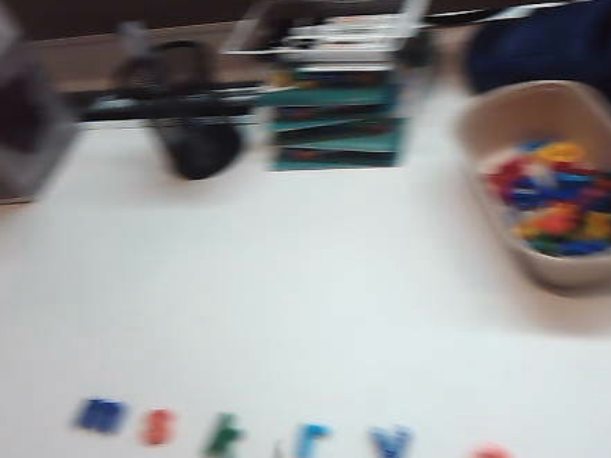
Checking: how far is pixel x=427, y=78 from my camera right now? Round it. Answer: 0.63m.
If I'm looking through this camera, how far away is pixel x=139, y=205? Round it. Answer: 0.62m.
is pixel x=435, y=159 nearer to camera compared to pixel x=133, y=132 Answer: Yes.
